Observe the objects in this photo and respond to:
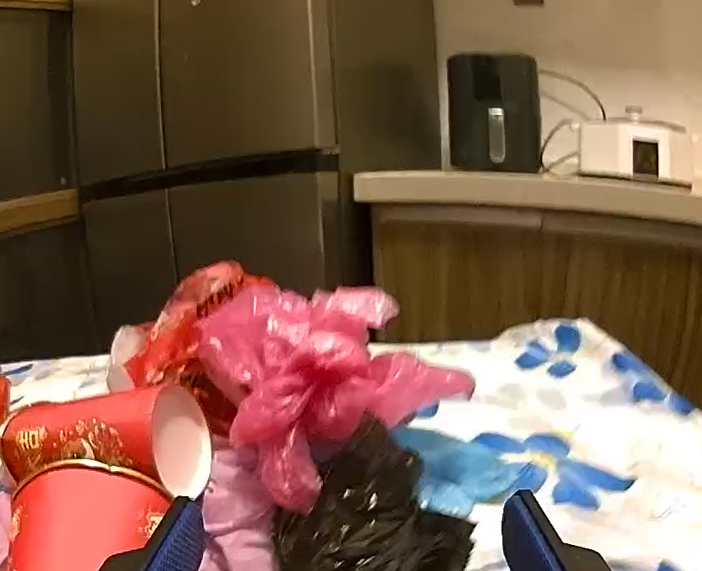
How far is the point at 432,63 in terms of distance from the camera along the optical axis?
4.392 ft

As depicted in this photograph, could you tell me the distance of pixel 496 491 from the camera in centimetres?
22.9

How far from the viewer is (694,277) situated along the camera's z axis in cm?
73.0

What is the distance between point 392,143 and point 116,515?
1049mm

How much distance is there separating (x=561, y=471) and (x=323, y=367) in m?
0.167

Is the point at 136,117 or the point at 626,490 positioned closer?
the point at 626,490

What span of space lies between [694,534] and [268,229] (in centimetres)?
83.4

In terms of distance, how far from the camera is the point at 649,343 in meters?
0.784

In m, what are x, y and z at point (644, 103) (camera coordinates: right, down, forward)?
(0.769, -0.520, 1.149)

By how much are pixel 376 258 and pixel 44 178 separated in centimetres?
92.6

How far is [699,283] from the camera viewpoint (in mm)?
725

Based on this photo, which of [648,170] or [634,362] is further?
[648,170]

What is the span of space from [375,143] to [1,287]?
3.132ft

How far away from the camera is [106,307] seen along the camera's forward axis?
4.001 ft

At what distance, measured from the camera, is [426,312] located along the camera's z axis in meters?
0.974

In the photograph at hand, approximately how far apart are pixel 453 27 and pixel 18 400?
4.658 ft

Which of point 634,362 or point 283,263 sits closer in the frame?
point 634,362

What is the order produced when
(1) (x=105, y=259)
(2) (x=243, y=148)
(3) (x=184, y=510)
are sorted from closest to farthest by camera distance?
(3) (x=184, y=510)
(2) (x=243, y=148)
(1) (x=105, y=259)

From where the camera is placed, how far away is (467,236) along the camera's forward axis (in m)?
0.906

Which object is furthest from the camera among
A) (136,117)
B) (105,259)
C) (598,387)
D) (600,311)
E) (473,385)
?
(105,259)

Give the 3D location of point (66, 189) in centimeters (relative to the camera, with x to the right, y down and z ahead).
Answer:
(-77.0, -29.2, 123.6)

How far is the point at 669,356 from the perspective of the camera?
77.1 cm

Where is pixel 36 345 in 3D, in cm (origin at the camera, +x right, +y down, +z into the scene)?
(-83.8, 12.7, 117.4)
